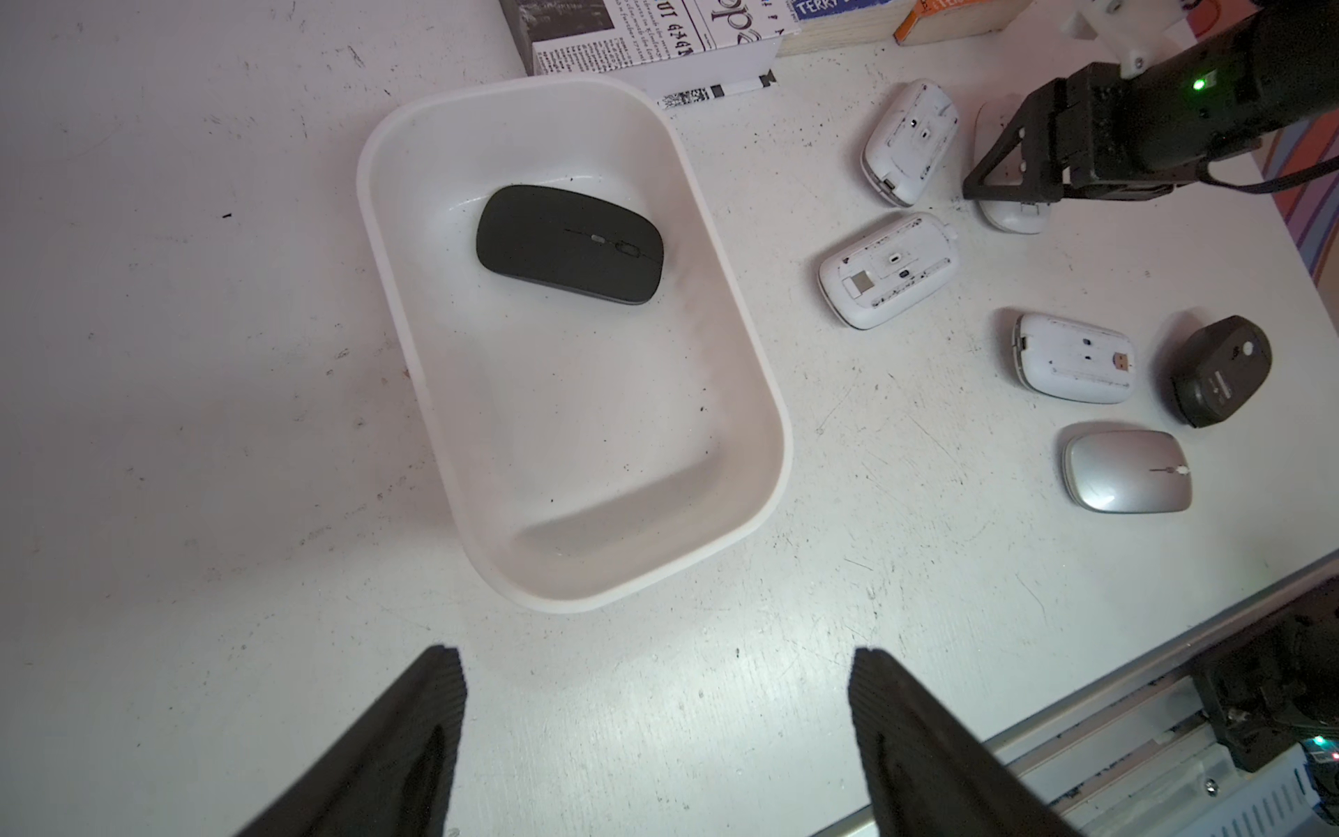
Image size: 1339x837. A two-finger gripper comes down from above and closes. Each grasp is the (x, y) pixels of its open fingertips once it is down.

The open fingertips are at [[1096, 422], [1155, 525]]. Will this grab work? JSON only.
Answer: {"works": true}

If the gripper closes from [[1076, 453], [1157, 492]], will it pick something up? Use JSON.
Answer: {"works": false, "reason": "too_narrow"}

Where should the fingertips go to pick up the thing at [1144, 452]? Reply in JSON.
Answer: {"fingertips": [[1105, 420], [1129, 528]]}

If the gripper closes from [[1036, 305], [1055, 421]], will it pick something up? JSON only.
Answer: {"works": true}

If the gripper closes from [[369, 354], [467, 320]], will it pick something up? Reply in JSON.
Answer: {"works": true}

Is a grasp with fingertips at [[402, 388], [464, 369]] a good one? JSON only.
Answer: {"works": true}

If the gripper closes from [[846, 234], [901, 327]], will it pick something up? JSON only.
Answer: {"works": true}

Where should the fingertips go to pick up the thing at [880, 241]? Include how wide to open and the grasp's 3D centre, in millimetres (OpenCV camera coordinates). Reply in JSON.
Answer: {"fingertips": [[853, 229], [909, 326]], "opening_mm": 78, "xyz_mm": [151, -91, 339]}

